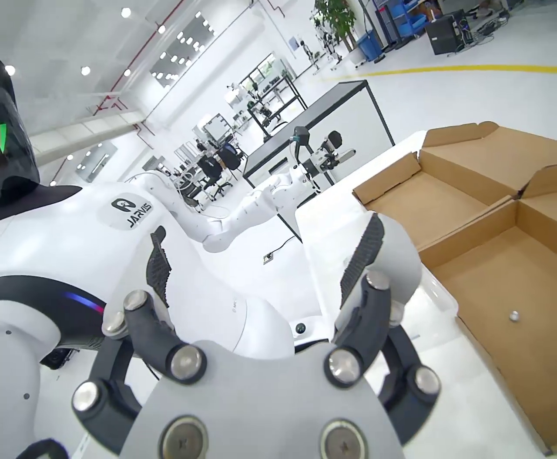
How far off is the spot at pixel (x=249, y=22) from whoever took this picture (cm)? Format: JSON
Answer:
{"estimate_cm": 452.2}
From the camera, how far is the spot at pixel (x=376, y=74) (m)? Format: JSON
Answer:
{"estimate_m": 3.681}
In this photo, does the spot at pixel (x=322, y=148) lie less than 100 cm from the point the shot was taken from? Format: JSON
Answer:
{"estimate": true}
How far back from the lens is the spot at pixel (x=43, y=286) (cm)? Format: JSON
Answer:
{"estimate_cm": 24.4}
